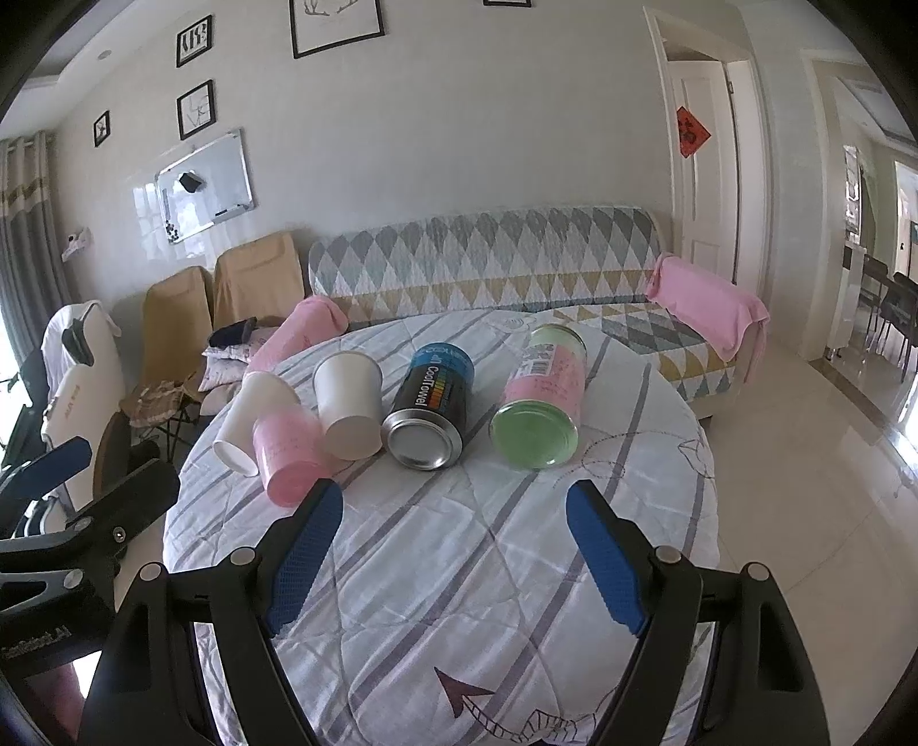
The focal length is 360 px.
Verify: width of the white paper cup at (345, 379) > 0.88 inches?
yes
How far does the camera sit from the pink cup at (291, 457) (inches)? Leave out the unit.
9.3
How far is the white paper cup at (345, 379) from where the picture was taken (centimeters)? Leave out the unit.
30.4
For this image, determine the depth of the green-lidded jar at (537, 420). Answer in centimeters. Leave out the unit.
23.9
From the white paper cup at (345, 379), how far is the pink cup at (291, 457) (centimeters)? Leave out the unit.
9.3
